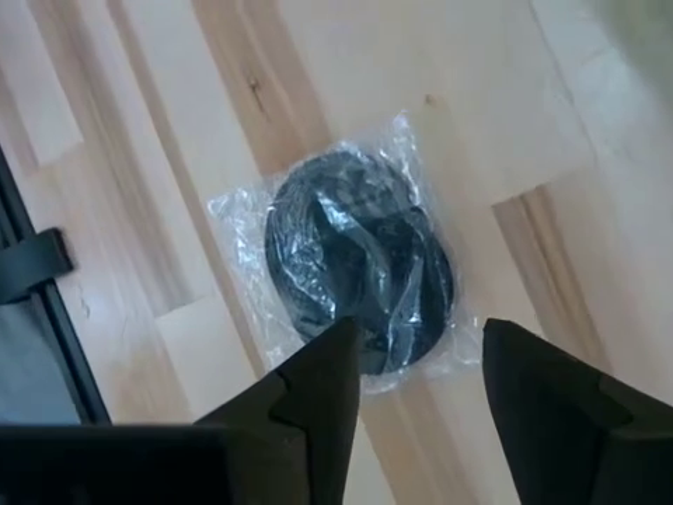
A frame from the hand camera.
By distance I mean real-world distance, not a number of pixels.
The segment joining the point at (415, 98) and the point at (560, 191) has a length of 6.9 cm.
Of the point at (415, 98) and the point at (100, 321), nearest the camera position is the point at (415, 98).
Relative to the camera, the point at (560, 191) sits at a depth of 17.1 cm.
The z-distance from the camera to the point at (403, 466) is 20.3 cm.
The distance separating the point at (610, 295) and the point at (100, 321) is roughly 25.0 cm.
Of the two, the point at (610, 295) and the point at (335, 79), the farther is the point at (335, 79).
